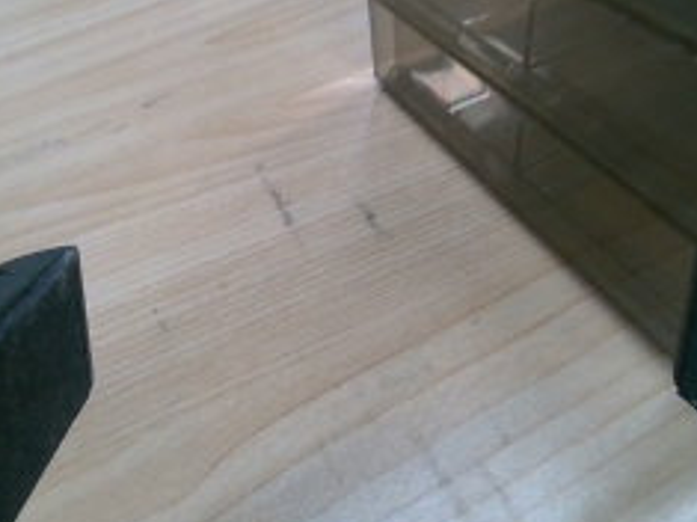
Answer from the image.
> I want the one farther from the camera, the spot at (464, 262) or the spot at (624, 440). Use a full sentence.
Between the spot at (464, 262) and the spot at (624, 440), the object deeper in the scene is the spot at (464, 262).
> How distant is the spot at (496, 271) from the spot at (66, 1)? A rough figure will do. Use a full sentence.
distance from the spot at (66, 1) to the spot at (496, 271) is roughly 0.24 m
> Tell me the distance from the viewpoint to the spot at (66, 1). A rough figure will do. Use a full sentence.
The z-distance from the camera to the spot at (66, 1) is 0.29 m.
> Going by depth from the camera, is the spot at (458, 134) the nearer one relative to the spot at (69, 102)?
Yes.
> Along the viewing direction, how far away is the spot at (496, 271)? A rough figure will do. Use a full sentence.
Relative to the camera, the spot at (496, 271) sits at a depth of 0.16 m.
